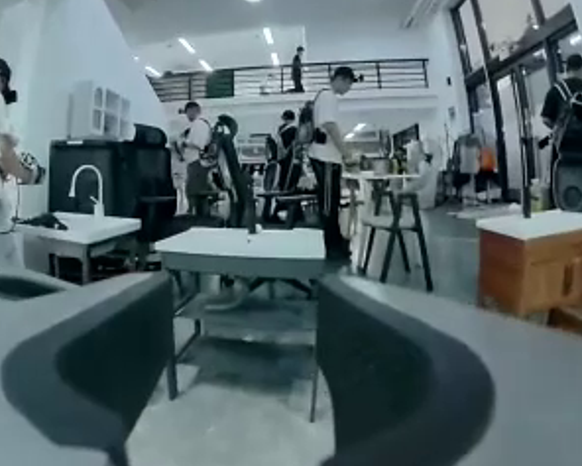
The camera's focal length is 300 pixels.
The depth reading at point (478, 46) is 4.73 meters.
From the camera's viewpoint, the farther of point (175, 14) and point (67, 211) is point (175, 14).
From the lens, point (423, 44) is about 6.32 meters away.
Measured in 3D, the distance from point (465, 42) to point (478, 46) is 0.59 meters.
